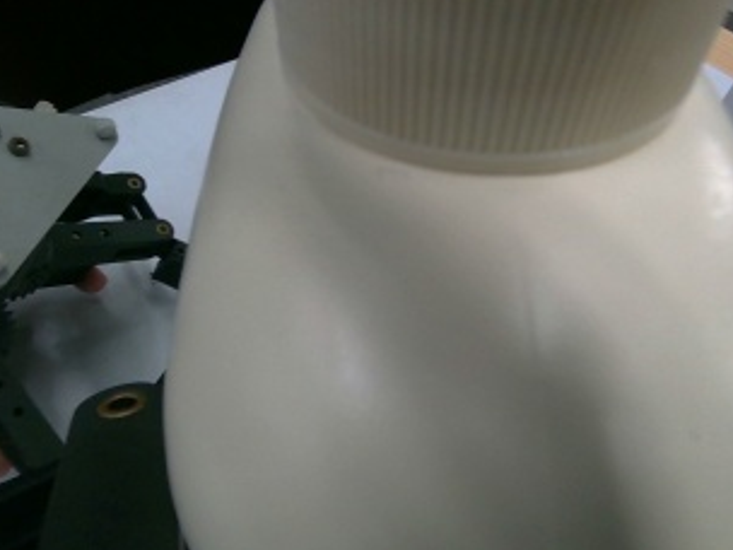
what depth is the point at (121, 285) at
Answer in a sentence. The camera is separated from the point at (121, 285) by 26 centimeters.
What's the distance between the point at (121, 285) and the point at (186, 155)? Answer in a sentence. The segment joining the point at (121, 285) and the point at (186, 155) has a length of 9 centimeters.
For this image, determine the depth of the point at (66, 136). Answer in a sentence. The camera sees the point at (66, 136) at a depth of 14 centimeters.
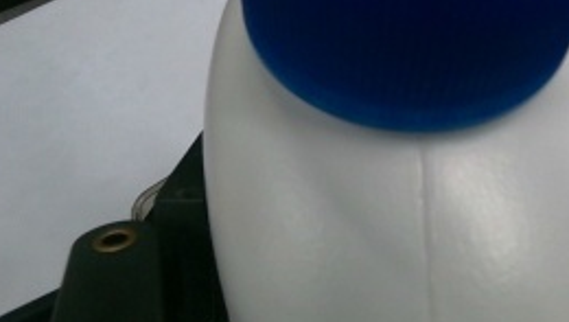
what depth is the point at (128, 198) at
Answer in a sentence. The camera is separated from the point at (128, 198) by 29 centimeters.
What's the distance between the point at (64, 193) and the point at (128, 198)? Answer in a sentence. The segment joining the point at (64, 193) and the point at (128, 198) has a length of 4 centimeters.
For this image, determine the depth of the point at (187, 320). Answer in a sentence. The camera sees the point at (187, 320) at a depth of 8 centimeters.
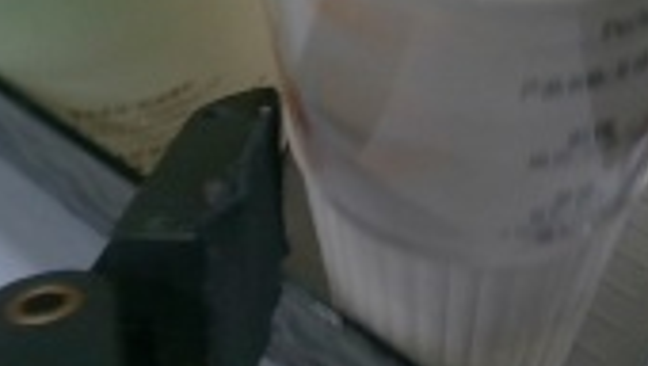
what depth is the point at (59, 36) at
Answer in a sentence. The camera is separated from the point at (59, 36) by 17 centimeters.
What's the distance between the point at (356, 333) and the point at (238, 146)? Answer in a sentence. The segment joining the point at (356, 333) and the point at (238, 146) has a length of 7 centimeters.
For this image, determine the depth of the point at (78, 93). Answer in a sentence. The camera sees the point at (78, 93) at a depth of 19 centimeters.
